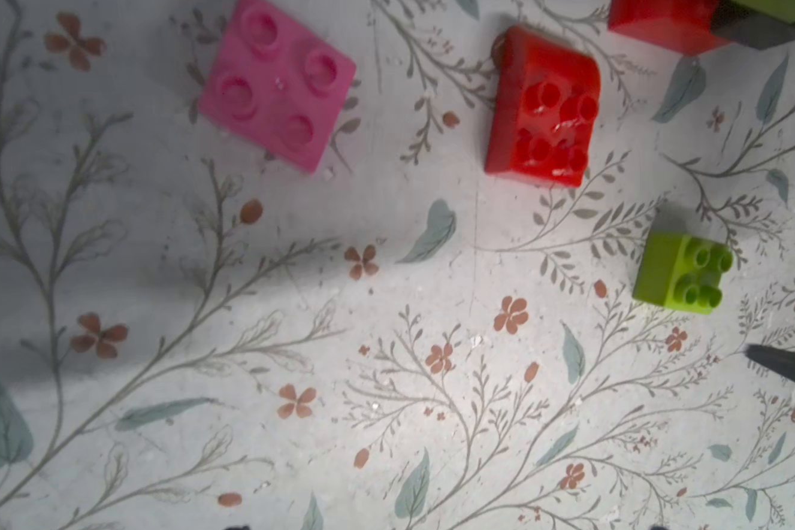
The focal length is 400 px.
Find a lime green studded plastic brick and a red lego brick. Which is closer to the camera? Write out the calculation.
Lime green studded plastic brick: pixel (684, 268), depth ≈ 17.8 cm
Red lego brick: pixel (548, 78), depth ≈ 13.5 cm
Compare the depths: 13.5 < 17.8
Answer: red lego brick
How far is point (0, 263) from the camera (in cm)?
11.0
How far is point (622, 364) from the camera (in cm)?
20.4
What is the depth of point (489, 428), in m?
0.183
